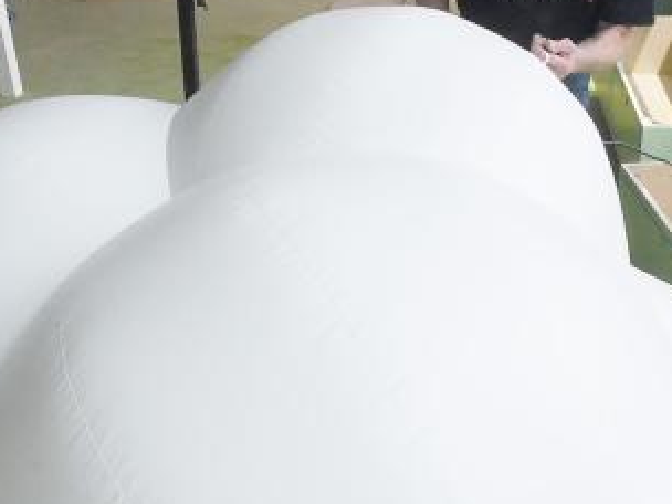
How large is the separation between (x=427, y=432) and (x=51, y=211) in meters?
0.60

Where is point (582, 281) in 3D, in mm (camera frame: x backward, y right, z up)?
(-796, 250, -28)

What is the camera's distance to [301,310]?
2.43ft

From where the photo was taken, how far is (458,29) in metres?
1.13

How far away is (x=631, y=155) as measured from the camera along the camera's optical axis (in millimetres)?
2641

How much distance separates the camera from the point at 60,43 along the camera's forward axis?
17.1ft

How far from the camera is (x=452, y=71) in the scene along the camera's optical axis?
1036 mm

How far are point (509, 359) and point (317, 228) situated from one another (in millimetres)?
215

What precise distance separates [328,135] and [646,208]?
1.54 meters

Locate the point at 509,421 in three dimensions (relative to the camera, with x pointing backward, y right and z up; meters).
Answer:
(-0.70, 0.15, -0.14)

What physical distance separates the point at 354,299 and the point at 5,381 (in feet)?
1.42

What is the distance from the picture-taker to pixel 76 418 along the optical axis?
0.80 metres

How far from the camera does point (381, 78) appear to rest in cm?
102

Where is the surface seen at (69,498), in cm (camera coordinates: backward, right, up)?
(-79, -22, -21)

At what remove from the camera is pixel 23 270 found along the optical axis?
1.05 meters

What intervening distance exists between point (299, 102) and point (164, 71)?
3.78 metres

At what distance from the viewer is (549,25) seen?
231 cm

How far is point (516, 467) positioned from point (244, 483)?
8.7 inches
